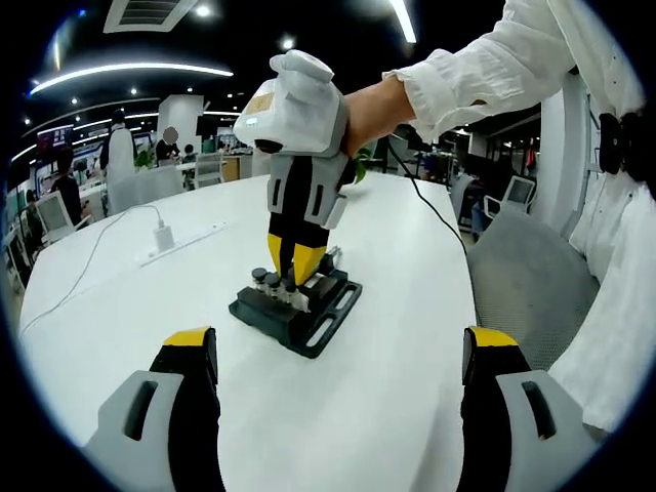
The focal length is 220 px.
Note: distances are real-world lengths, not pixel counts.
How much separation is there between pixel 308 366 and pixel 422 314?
0.578 feet

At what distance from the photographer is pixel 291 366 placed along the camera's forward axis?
19.2 centimetres

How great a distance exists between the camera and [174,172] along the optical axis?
96.1 centimetres

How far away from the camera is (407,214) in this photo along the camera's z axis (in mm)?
742

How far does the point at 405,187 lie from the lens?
1.36 m

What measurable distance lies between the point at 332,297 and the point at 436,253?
29.7cm

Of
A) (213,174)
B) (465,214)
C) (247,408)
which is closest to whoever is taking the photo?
(247,408)

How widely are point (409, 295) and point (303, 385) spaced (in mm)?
212

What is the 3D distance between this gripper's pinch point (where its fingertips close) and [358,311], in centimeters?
17.4

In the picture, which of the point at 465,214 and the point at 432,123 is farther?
the point at 465,214

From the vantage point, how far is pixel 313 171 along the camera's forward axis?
180 mm

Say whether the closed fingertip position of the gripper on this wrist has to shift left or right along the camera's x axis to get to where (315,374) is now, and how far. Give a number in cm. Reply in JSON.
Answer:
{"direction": "left", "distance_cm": 2.5}

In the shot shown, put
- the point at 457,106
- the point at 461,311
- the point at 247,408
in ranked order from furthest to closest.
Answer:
the point at 461,311, the point at 457,106, the point at 247,408

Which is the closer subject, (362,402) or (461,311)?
(362,402)

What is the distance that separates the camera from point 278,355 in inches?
8.01

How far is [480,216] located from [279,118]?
294.0 cm

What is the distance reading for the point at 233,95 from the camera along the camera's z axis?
15.808ft

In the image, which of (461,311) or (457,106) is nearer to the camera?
(457,106)

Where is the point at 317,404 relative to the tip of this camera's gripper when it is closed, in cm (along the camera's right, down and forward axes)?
(-2.1, 9.3, 3.9)

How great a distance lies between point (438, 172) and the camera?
437.6cm

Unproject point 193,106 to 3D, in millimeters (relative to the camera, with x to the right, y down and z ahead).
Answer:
(-4068, -3770, 4279)

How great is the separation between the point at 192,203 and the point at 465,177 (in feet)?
10.21

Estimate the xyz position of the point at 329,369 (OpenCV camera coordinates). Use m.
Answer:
(-0.007, 0.135, 0.194)

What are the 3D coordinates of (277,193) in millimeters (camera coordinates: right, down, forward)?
(-58, -45, 205)

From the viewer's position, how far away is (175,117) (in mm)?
3980

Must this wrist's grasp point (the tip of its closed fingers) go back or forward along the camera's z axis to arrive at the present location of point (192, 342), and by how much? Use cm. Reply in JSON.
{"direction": "back", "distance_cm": 4.2}

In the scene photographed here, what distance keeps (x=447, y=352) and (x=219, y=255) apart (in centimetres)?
41.7
